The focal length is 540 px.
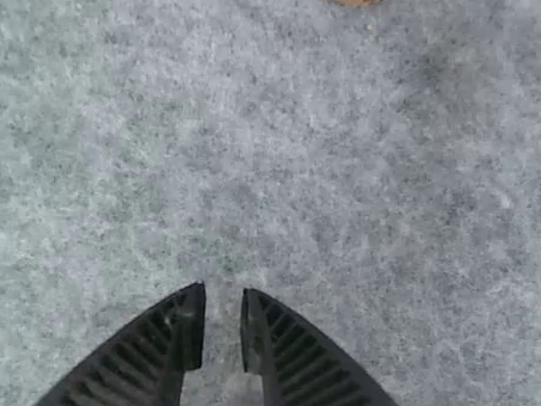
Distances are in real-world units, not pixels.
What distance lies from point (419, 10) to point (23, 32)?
107mm

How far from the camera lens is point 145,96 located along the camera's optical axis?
0.14 m

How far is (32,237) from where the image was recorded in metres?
0.13

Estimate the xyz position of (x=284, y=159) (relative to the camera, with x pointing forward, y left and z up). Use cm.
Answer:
(14.5, -0.4, 1.2)

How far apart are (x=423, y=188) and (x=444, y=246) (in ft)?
0.06

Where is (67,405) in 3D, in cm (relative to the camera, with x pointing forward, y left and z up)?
(9.0, 3.4, -3.4)

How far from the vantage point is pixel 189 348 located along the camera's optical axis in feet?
0.38

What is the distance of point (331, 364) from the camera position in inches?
4.09

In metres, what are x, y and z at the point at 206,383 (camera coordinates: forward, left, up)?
(0.136, 0.016, -0.046)

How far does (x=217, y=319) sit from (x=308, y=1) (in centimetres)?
9.0

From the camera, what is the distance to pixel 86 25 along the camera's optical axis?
0.462 feet

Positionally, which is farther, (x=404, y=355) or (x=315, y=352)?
(x=404, y=355)

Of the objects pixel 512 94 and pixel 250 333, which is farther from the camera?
pixel 512 94

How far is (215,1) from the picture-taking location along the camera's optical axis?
14.7cm

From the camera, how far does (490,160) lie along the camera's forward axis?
155 millimetres

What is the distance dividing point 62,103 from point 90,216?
3.0cm

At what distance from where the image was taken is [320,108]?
14.8cm

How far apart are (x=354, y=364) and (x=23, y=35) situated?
0.11m

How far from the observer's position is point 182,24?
0.14m

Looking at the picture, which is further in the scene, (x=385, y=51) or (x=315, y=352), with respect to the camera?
(x=385, y=51)

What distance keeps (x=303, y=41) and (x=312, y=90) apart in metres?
0.01
